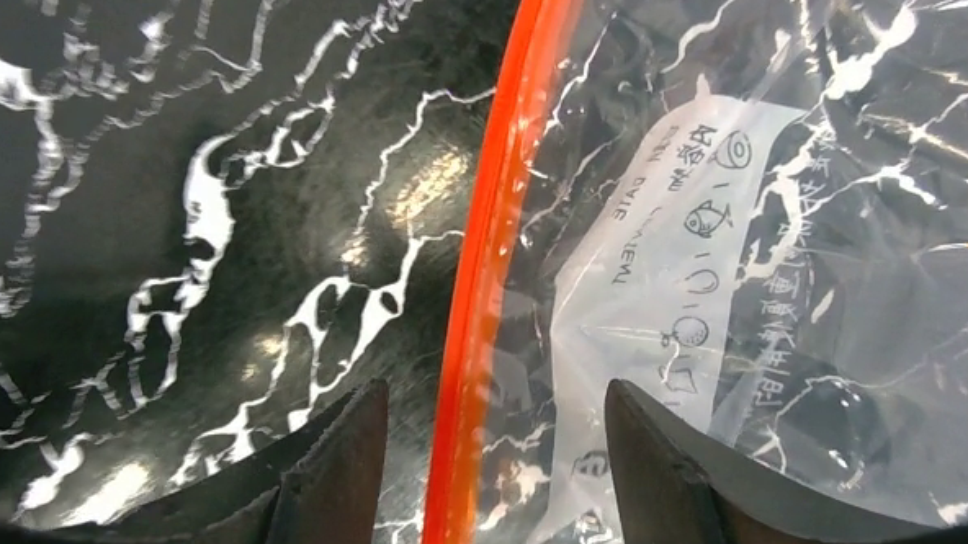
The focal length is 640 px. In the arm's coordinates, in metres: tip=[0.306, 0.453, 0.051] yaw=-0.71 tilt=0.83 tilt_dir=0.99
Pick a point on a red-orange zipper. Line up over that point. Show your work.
Red-orange zipper: at (548, 10)
Where the gripper would land: (513, 372)
Error right in the picture ≈ 0.013 m
Error up in the picture ≈ 0.090 m
Picture right, in the arm's axes = (cos(yaw), sin(yaw)) = (cos(-0.71), sin(-0.71)) = (0.758, -0.652)
Picture up, in the arm's axes = (-sin(yaw), cos(yaw)) = (0.652, 0.758)
Move = error right × picture right + error up × picture up = 0.013 × (0.758, -0.652) + 0.090 × (0.652, 0.758) = (0.069, 0.060) m
Goal = tip + move = (0.306, 0.453) + (0.069, 0.060) = (0.375, 0.513) m
Distance to move = √(0.069² + 0.060²) = 0.091 m
Lined up to begin with (within 0.02 m)? 0.091 ≥ 0.02, so no
